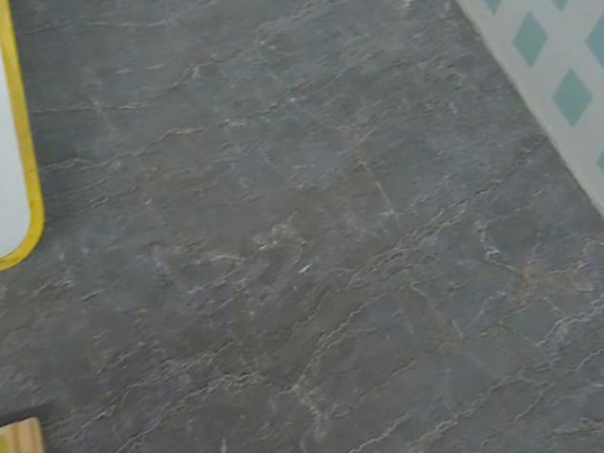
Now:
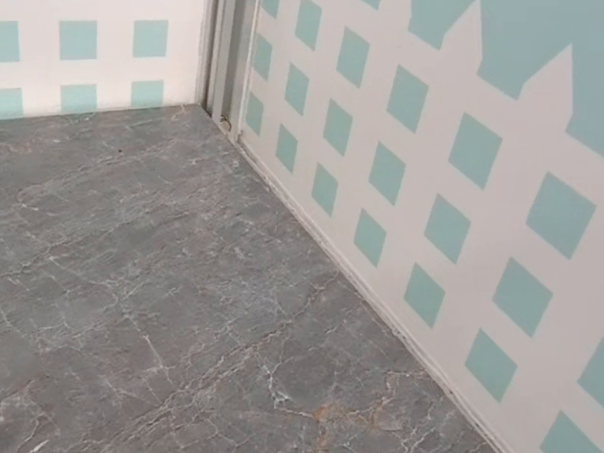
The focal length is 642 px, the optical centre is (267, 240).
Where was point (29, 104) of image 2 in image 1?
out of view
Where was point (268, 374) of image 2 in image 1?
[481, 229]
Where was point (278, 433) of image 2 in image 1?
[489, 281]
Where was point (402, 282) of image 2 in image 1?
[598, 147]
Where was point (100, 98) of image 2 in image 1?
out of view
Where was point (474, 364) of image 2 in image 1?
out of view
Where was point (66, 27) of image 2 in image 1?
out of view
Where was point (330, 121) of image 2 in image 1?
out of view
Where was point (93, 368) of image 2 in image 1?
[338, 206]
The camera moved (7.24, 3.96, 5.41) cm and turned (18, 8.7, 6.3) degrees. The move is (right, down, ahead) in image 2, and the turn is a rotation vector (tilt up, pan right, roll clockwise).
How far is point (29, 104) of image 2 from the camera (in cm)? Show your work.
In image 1: out of view, so can't triangulate
Depth by eye: about 52.0 cm
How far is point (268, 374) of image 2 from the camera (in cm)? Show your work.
In image 1: (481, 229)
Lens distortion: small, but non-square pixels can throw off triangulation
Depth by eye: about 32.5 cm
